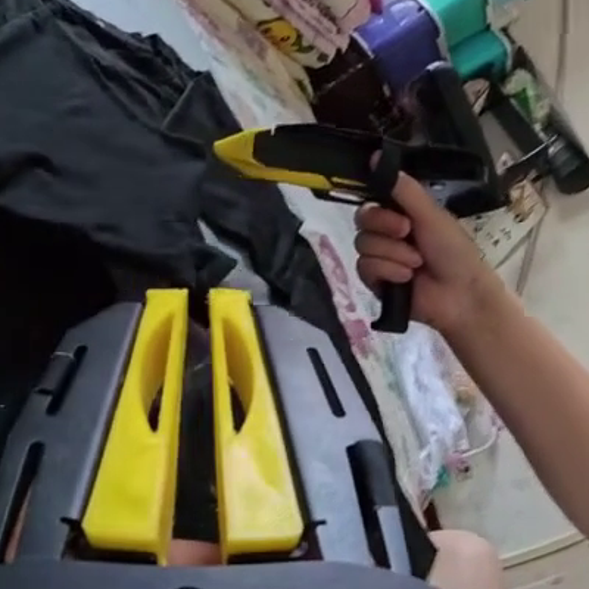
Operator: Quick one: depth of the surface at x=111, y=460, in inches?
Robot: 2.6 inches
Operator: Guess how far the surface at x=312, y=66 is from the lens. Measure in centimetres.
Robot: 177.6 centimetres
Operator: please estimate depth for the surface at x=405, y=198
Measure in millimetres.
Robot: 246 millimetres
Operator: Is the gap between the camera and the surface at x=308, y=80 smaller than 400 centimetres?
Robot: yes
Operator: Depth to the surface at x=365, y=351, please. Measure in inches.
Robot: 31.0 inches
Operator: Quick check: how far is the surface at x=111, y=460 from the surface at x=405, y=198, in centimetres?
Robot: 22.4 centimetres
